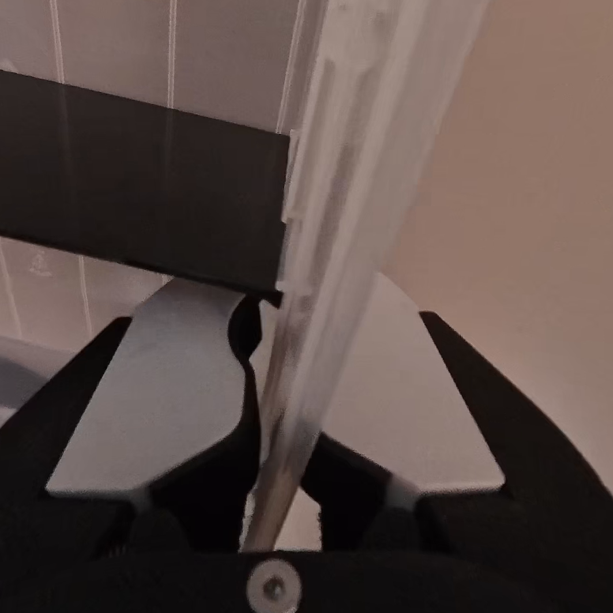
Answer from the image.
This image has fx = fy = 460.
Tell me if the spot at pixel (488, 251) is beyond 9.1 cm from the camera. Answer yes or no.
Yes.
What depth does the camera see the spot at pixel (128, 560) at? (in cm) Answer in a sentence.
The spot at pixel (128, 560) appears at a camera distance of 5.5 cm.
Are the camera and the spot at pixel (373, 471) more than 3 cm apart? Answer yes or no.
Yes.
Quick one: depth of the spot at pixel (51, 278)? (in cm) Answer in a sentence.
The spot at pixel (51, 278) lies at roughly 18.1 cm from the camera.
What's the camera's distance to the spot at pixel (447, 461)? (in cm) Answer in a sentence.
The photo places the spot at pixel (447, 461) at a depth of 7.1 cm.
